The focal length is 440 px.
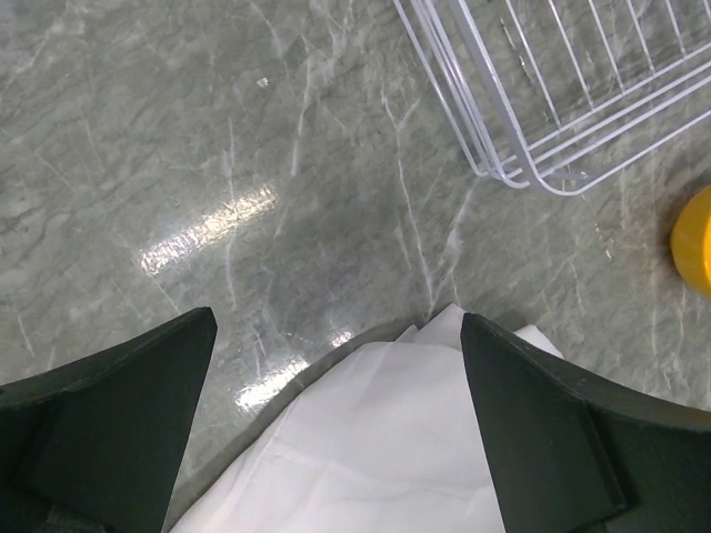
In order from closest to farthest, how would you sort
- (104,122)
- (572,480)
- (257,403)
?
(572,480) → (104,122) → (257,403)

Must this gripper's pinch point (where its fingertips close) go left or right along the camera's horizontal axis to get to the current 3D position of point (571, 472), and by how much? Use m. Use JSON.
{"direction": "right", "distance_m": 0.043}

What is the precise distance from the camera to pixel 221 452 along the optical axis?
1.064ft

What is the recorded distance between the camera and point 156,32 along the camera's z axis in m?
0.286

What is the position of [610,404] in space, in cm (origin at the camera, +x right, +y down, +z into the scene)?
(4.3, 2.3, 7.2)

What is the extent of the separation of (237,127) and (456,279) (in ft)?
0.644

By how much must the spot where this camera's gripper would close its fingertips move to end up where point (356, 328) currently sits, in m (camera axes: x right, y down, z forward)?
(0.007, 0.027, 0.181)

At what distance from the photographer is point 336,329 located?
328 millimetres

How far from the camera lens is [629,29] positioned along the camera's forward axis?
340mm

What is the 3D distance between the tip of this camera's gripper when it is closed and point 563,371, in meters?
0.076

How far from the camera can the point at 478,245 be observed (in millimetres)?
339

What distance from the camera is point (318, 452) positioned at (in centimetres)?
29.6

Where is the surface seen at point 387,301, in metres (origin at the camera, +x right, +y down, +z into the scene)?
(0.025, 0.024, 0.332)

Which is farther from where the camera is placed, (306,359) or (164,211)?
(306,359)

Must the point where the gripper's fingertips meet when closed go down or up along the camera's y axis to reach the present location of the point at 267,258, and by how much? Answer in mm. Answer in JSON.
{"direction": "up", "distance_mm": 26}

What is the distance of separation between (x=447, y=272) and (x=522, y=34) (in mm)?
187

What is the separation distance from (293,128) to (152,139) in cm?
9.6

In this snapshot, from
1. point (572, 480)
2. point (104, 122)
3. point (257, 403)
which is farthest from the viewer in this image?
point (257, 403)

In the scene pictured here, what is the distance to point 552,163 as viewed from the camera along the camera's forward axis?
0.342 m

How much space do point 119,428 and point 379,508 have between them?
273 millimetres

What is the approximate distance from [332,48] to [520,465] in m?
0.294

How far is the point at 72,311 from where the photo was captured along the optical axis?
0.974 feet

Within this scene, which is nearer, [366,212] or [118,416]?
[118,416]

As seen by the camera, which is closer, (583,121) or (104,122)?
(104,122)

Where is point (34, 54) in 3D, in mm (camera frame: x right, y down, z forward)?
(-205, -138, 277)

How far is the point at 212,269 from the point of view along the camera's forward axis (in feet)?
1.013

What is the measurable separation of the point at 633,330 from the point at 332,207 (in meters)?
0.279
